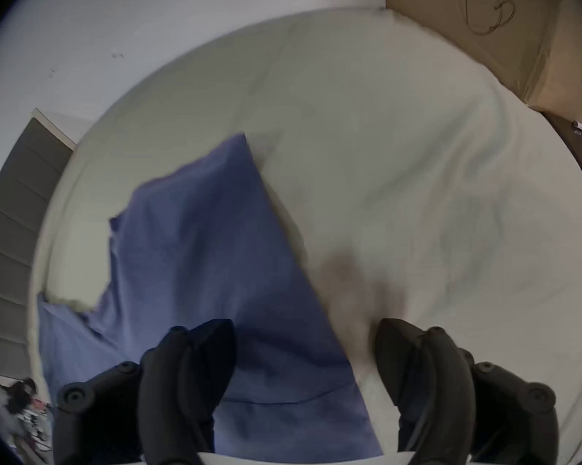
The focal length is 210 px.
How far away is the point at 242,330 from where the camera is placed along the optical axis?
13.3 cm

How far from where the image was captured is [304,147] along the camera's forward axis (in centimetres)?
14.2

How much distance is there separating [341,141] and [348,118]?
28 mm

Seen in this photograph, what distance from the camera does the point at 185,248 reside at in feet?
0.54

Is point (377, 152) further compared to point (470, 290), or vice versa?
point (377, 152)

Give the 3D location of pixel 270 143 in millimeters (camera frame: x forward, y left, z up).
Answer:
(153, 16, 70)

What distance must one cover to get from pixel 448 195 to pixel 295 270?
0.11m

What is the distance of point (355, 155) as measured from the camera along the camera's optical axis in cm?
12.9

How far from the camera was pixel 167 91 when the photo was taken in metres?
0.29

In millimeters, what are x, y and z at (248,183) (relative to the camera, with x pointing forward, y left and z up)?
(176, 37, 42)

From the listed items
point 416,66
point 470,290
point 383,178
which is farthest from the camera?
point 416,66

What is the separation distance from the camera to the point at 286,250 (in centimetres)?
13.7

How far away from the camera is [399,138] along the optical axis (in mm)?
126

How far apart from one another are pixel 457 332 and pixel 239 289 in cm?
14.3

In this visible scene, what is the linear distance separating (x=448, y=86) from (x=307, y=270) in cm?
23.0

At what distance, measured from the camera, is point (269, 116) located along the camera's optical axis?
166mm

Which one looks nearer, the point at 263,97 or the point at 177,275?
the point at 177,275

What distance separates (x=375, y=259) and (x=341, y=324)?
0.126ft

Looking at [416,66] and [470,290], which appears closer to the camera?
[470,290]

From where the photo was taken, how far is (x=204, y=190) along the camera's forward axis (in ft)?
0.57

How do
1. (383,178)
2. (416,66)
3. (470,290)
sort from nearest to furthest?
1. (470,290)
2. (383,178)
3. (416,66)

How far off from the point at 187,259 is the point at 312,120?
15.5 cm

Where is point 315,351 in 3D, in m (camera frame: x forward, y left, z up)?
(0.124, -0.016, -0.080)
